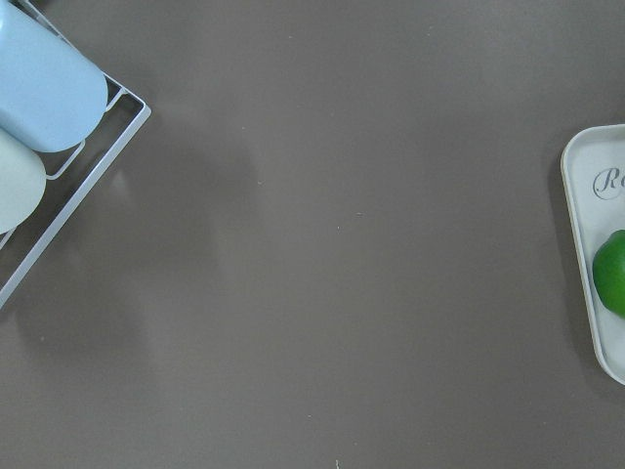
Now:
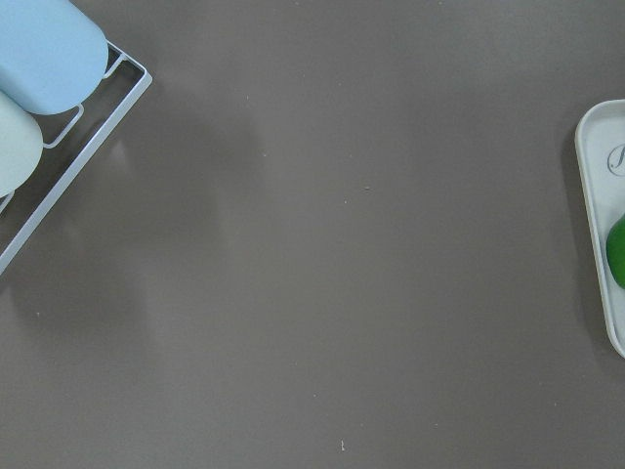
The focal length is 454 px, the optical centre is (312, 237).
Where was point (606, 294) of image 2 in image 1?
[593, 315]
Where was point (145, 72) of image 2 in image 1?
[144, 105]
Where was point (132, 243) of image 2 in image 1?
[132, 270]
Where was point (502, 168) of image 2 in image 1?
[490, 193]
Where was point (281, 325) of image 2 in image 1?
[277, 348]
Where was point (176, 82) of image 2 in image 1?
[174, 113]
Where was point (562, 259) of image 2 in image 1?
[549, 281]
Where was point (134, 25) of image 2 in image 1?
[133, 59]
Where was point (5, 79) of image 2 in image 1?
[10, 121]
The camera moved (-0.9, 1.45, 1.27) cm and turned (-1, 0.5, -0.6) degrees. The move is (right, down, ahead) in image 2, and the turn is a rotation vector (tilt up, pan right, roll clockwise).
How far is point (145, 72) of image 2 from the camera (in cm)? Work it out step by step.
Same point in image 1: (144, 105)
Lens distortion: small
Corrected for the turn = (144, 105) rotated by (1, -0.5, 0.6) degrees = (140, 94)
Disparity in y = 94 - 72 = 22 px
Pixels from centre = 94 - 237 = -143 px
Depth = (focal length × move down - pixels from centre × move ahead) / disparity = (454 × 1.45 - (-143) × 1.27) / 22 = (658.3 - (-181.61)) / 22 = 839.91 / 22 = 38.2 cm
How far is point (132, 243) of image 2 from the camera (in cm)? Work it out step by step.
Same point in image 1: (132, 270)
Lens distortion: small
Corrected for the turn = (132, 270) rotated by (1, -0.5, 0.6) degrees = (127, 260)
Disparity in y = 260 - 243 = 17 px
Pixels from centre = 260 - 237 = 23 px
Depth = (focal length × move down - pixels from centre × move ahead) / disparity = (454 × 1.45 - 23 × 1.27) / 17 = (658.3 - 29.21) / 17 = 629.09 / 17 = 37.0 cm
